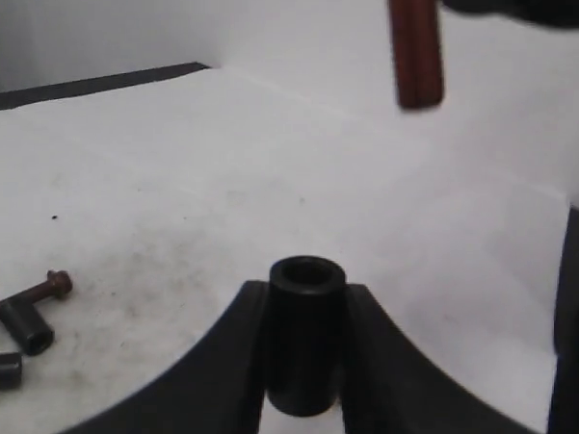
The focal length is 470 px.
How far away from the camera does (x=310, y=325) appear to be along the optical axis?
10.4 cm

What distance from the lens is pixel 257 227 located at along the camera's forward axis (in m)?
0.43

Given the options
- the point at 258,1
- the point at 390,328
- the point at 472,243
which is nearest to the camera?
the point at 390,328

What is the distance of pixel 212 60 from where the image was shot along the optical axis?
79.9 centimetres

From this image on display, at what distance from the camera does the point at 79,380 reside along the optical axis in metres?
0.27

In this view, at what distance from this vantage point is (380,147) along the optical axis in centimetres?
62.8

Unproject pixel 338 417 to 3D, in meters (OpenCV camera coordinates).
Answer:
(0.028, 0.114, 0.280)

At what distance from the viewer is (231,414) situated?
0.232 ft

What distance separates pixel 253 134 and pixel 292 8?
22.1 cm

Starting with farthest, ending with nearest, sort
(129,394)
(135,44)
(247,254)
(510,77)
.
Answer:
1. (135,44)
2. (510,77)
3. (247,254)
4. (129,394)

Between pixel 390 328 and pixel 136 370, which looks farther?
pixel 136 370

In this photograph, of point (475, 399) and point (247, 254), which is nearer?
point (475, 399)

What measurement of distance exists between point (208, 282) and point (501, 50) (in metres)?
0.47

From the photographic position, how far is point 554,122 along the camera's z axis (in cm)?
59.0

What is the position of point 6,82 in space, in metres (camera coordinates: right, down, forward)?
(-0.662, -0.317, 1.119)

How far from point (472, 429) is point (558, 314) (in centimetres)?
38.1

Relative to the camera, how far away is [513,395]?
31.2 centimetres

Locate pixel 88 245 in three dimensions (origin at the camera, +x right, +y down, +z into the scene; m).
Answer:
(-0.155, 0.022, 0.372)

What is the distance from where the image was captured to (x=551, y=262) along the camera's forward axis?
453mm

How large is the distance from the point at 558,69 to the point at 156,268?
1.677ft

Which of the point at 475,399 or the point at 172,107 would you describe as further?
the point at 172,107

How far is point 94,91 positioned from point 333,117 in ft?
1.10

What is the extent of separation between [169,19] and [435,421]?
2.794 feet
